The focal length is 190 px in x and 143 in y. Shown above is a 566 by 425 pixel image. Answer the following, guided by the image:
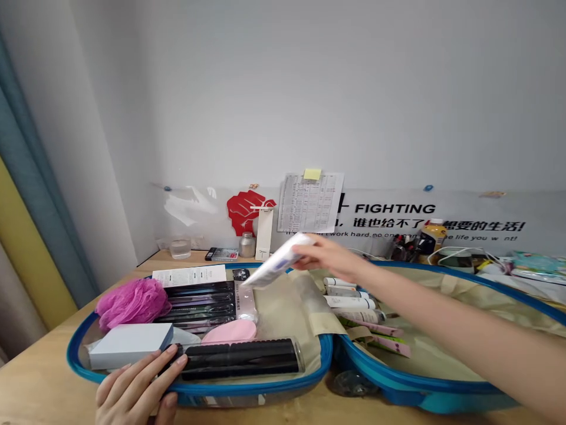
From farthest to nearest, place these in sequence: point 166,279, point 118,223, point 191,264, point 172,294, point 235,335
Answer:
point 191,264 > point 118,223 > point 172,294 > point 166,279 > point 235,335

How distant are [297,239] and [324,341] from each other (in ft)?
0.656

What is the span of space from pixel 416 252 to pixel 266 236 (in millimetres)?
565

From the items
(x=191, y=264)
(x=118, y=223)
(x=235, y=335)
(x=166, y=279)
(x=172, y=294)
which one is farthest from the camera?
(x=191, y=264)

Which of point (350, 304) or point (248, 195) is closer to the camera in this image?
point (350, 304)

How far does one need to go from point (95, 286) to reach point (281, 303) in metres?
0.755

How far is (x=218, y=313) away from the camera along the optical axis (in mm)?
379

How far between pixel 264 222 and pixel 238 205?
0.446 ft

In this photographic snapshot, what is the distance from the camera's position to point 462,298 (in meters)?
0.570

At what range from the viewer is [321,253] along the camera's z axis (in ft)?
0.939

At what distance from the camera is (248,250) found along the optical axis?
0.754 m

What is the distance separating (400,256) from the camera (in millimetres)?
788

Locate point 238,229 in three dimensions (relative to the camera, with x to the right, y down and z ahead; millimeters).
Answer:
(-187, 97, 761)

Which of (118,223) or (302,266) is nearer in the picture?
(302,266)

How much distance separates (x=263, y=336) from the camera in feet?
1.018

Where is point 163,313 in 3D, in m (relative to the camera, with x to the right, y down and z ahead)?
(-0.252, 0.287, 0.347)

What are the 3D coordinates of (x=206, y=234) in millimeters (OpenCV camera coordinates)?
(-345, 134, 787)

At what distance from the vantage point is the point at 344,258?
279 mm

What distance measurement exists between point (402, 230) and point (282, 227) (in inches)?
18.55

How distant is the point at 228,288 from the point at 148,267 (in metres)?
0.397

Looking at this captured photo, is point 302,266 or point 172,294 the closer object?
point 302,266

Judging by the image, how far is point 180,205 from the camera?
745mm

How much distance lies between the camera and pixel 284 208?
2.458 feet
